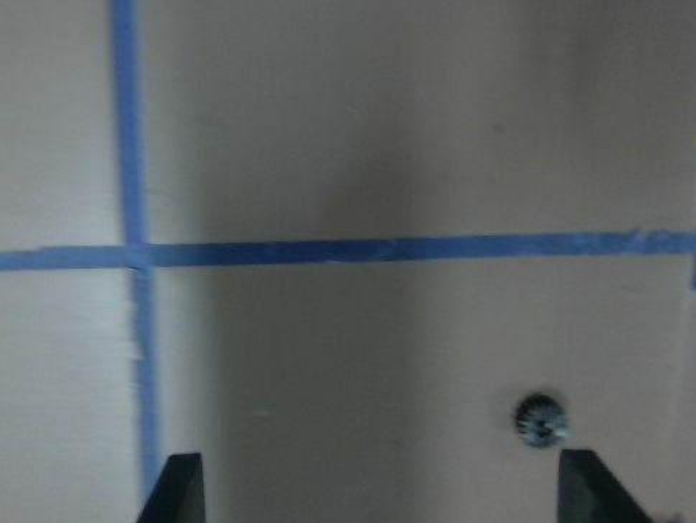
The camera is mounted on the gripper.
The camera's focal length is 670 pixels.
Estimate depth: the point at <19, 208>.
272 mm.

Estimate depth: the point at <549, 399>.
308 mm.

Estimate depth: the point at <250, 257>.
284 mm.

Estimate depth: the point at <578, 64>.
270 mm.

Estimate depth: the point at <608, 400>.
310 mm.

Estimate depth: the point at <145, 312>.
287 mm.

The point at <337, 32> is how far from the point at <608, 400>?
202 mm.

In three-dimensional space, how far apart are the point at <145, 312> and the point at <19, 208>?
67 mm.

